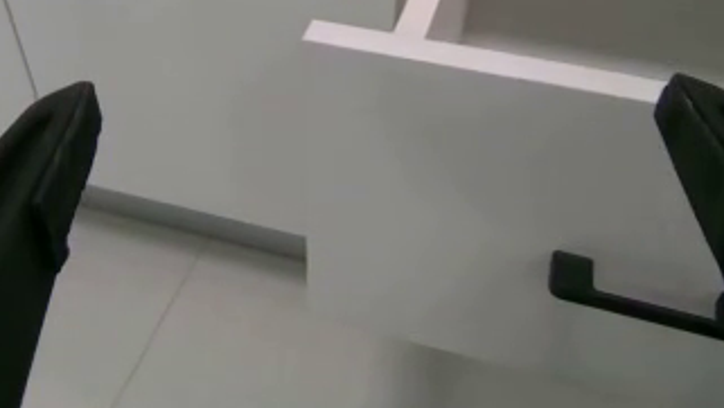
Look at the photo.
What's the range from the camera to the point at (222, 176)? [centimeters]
76.3 centimeters.
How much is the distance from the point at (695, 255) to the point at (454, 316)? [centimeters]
Around 13.4 centimeters, point to point.
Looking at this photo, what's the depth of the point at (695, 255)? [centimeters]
Its depth is about 34.7 centimeters.
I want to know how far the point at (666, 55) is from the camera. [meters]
That's 0.618 meters.
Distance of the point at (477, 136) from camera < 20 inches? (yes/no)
yes
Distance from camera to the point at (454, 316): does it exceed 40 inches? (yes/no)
no
